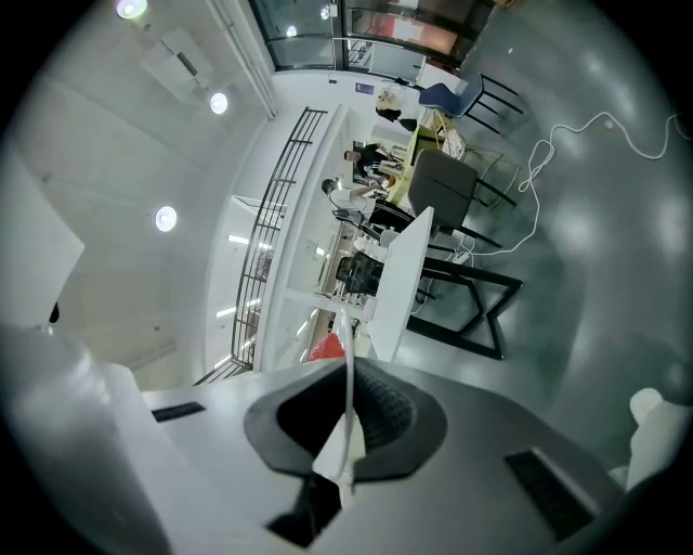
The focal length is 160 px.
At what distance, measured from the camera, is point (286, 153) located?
12.720ft

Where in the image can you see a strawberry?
[324,349]

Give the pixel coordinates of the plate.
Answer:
(349, 403)

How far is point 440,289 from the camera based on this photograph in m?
1.725

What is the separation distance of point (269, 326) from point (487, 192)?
15.716ft

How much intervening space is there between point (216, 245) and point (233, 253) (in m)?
1.656

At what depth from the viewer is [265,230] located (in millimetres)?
3990

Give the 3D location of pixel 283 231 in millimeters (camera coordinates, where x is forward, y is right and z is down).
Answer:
(3656, -1582, -1087)

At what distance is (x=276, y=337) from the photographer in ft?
13.111

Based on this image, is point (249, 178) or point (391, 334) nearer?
point (391, 334)

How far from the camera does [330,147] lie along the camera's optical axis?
12.019ft

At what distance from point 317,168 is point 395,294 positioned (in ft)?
13.695

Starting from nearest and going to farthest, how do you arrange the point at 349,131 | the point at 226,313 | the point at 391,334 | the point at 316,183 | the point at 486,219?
the point at 391,334 → the point at 486,219 → the point at 316,183 → the point at 349,131 → the point at 226,313

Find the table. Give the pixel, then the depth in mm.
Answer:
(401, 287), 746 mm

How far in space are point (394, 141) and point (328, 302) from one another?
17.055 feet

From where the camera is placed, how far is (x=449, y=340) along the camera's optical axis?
2.575ft

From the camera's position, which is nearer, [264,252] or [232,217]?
[264,252]

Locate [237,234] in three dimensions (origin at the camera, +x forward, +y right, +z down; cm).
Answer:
(549.6, -431.8, -164.1)

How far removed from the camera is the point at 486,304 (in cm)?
99.9

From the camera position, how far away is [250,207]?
504.2 cm
